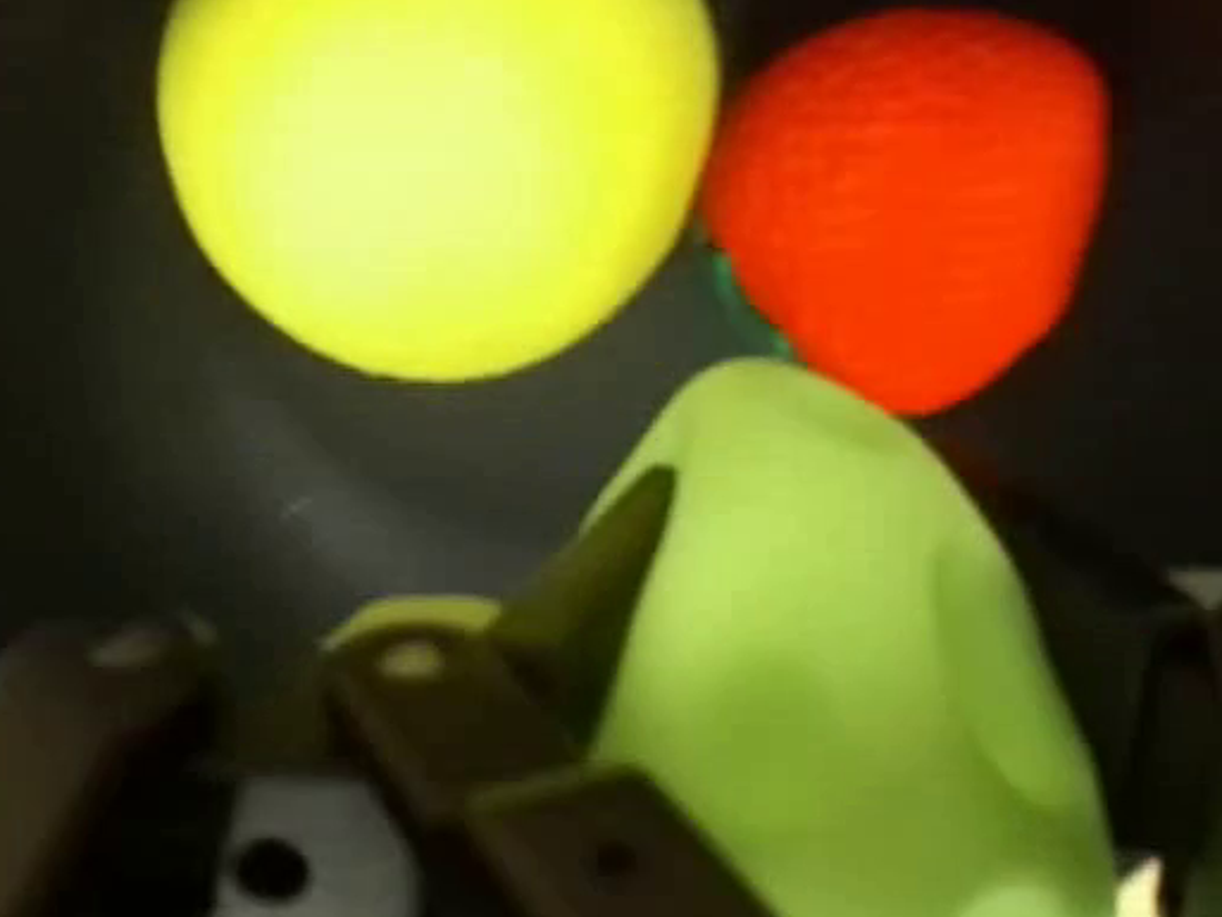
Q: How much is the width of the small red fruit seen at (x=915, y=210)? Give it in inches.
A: Roughly 2 inches.
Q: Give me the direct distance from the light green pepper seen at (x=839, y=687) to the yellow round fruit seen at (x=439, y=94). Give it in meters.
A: The distance is about 0.07 meters.
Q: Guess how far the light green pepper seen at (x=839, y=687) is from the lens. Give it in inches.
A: The depth is 5 inches.
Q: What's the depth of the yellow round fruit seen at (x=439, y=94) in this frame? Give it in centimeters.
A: Looks like 17 centimeters.
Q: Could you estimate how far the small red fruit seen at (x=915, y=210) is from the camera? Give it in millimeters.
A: Roughly 190 millimeters from the viewpoint.
